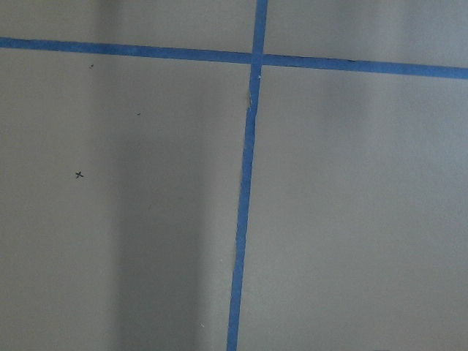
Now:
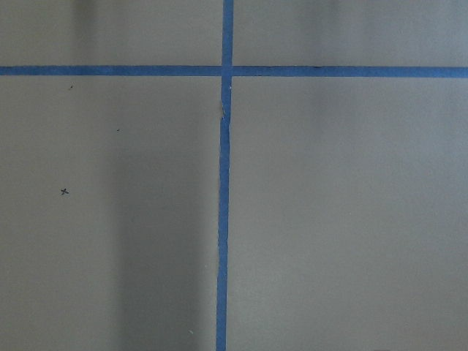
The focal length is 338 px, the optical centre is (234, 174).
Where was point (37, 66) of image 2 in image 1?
[57, 41]
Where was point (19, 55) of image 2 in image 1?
[38, 28]
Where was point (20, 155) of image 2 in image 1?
[35, 134]
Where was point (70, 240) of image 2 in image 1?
[83, 225]
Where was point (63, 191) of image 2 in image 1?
[78, 174]
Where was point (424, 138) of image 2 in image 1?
[457, 142]
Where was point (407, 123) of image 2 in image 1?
[441, 126]
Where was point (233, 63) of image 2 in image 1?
[264, 52]
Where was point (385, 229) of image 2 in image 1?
[408, 233]
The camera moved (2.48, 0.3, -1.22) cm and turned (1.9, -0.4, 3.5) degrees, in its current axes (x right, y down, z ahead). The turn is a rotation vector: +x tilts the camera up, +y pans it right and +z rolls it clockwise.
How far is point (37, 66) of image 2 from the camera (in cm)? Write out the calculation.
In image 1: (57, 41)
Lens distortion: small
Without the rotation = (57, 41) rotated by (-1.9, 0.4, -3.5) degrees = (55, 65)
Shift in x = 55 - 37 = 18 px
Pixels from centre = 55 - 234 = -179 px
Depth = (focal length * move right - pixels from centre * move ahead) / shift = (338 * 2.48 - (-179) * (-1.22)) / 18 = (838.24 - 218.38) / 18 = 619.86 / 18 = 34.4 cm
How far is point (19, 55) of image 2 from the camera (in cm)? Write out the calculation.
In image 1: (38, 28)
Lens distortion: small
Without the rotation = (38, 28) rotated by (-1.9, 0.4, -3.5) degrees = (36, 54)
Shift in x = 36 - 19 = 17 px
Pixels from centre = 36 - 234 = -198 px
Depth = (focal length * move right - pixels from centre * move ahead) / shift = (338 * 2.48 - (-198) * (-1.22)) / 17 = (838.24 - 241.56) / 17 = 596.68 / 17 = 35.1 cm
